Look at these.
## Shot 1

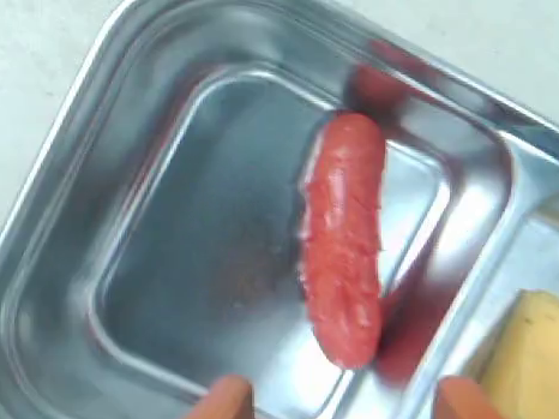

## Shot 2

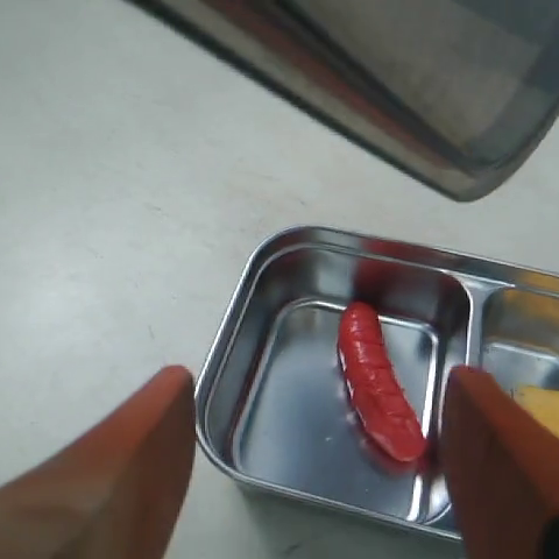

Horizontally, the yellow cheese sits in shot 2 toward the right.
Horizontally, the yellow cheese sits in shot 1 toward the right.
